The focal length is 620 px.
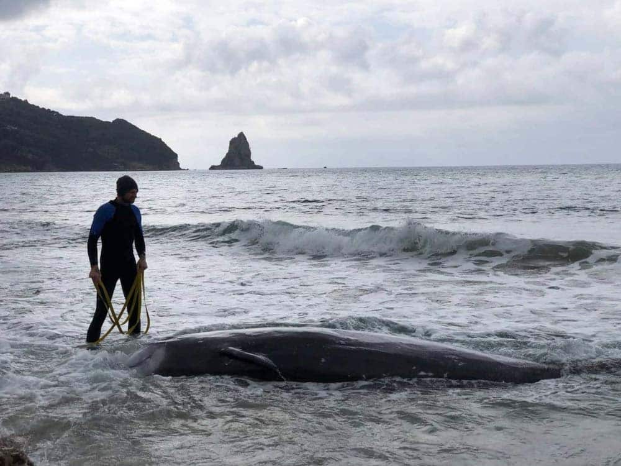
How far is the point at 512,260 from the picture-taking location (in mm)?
13922

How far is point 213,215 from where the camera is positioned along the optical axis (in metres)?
29.0

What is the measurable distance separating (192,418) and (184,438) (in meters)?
0.41

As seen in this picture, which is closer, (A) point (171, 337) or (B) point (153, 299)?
(A) point (171, 337)

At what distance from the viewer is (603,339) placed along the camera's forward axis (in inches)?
271

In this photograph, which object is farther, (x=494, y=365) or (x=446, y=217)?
(x=446, y=217)

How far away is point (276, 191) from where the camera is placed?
5078 cm

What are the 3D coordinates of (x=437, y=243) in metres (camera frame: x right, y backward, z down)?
(3.22, -15.65, 0.26)

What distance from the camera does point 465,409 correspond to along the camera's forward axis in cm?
475

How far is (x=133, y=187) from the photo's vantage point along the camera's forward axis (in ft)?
23.7

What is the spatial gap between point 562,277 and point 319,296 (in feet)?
16.1

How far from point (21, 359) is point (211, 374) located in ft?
7.19

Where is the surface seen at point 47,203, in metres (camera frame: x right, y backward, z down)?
(-16.78, -39.38, -1.88)

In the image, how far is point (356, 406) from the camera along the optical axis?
489 centimetres

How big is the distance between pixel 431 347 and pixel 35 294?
729 cm

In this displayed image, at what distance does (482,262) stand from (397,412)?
9681mm

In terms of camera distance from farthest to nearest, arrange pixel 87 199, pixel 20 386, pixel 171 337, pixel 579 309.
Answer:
pixel 87 199 > pixel 579 309 > pixel 171 337 > pixel 20 386

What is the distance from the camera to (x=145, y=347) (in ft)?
19.9

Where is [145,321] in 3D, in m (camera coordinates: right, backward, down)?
(-2.23, -8.30, 1.19)

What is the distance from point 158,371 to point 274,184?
65.1 meters

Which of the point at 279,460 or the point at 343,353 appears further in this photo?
the point at 343,353

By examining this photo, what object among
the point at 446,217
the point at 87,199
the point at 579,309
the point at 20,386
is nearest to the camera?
the point at 20,386

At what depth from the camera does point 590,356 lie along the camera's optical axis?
6.20 m
